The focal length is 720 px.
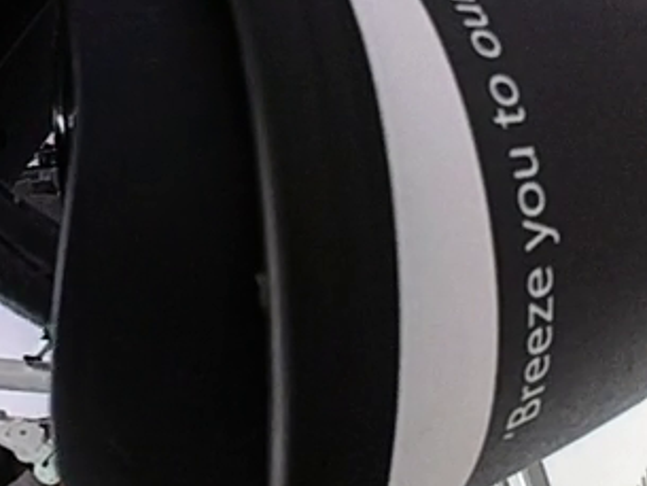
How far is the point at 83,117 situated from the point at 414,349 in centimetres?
3.2

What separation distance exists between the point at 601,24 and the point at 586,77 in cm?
1.0

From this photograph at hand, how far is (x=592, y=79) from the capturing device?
69 mm

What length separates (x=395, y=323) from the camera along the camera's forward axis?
56mm

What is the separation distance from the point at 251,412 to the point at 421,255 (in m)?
0.02

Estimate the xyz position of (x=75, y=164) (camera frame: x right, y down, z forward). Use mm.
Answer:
(-19, -6, 54)

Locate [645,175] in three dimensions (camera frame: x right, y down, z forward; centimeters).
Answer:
(3.4, -0.6, 7.0)

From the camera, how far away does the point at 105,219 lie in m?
0.05

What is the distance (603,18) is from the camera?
0.246 feet

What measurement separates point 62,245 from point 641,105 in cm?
5.9

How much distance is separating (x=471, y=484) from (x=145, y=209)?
0.04 metres

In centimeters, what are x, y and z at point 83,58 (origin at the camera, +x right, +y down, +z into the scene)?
(-2.0, -1.5, 5.7)

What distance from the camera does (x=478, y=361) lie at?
61 millimetres

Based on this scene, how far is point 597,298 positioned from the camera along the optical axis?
0.07 meters

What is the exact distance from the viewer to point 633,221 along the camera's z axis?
0.226 ft

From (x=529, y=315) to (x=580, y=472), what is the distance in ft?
0.50

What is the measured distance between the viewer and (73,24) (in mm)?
59

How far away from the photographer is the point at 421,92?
5.9cm
